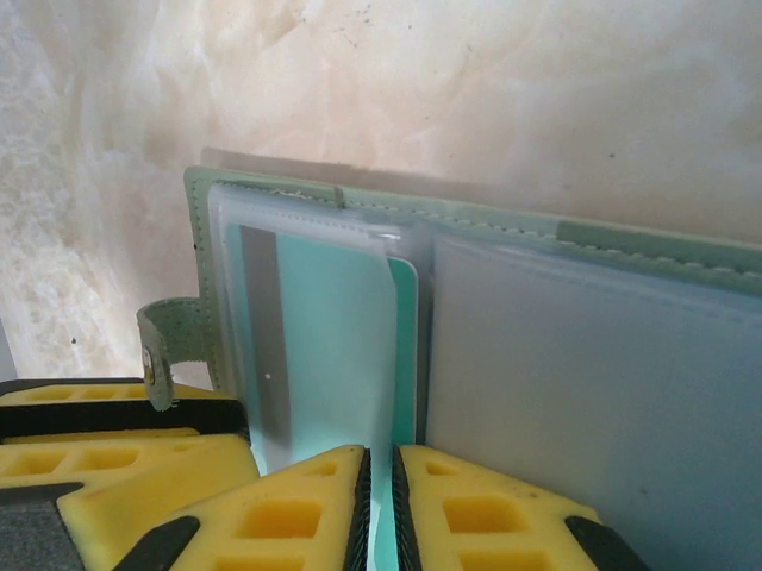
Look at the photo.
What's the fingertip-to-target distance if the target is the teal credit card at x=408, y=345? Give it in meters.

0.026 meters.

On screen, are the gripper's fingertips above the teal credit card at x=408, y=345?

No.

